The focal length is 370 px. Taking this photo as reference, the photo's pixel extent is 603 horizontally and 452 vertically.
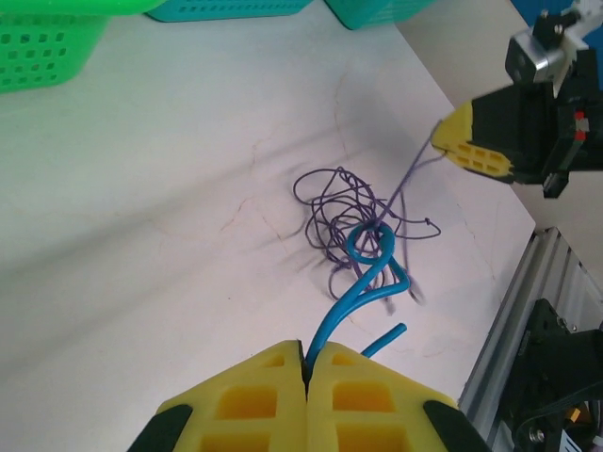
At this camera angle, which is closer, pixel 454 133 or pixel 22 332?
pixel 22 332

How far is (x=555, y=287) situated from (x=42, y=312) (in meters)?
0.582

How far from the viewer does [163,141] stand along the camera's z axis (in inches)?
9.68

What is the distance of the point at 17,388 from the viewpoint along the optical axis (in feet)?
0.505

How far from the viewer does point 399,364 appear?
11.12 inches

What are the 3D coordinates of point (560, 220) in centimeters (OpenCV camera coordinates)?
(42.7, -0.8, 60.6)

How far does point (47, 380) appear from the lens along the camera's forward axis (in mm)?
160

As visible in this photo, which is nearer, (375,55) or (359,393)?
(359,393)

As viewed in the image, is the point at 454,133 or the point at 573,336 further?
the point at 573,336

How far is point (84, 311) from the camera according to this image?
0.179 metres

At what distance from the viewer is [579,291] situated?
1.812 ft

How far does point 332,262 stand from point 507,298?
257 millimetres

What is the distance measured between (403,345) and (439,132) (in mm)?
172

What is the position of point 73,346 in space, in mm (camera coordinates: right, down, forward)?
(-106, 56, 171)

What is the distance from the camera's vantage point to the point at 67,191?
198 mm

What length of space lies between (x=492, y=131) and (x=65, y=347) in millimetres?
291

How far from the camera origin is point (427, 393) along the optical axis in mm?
66
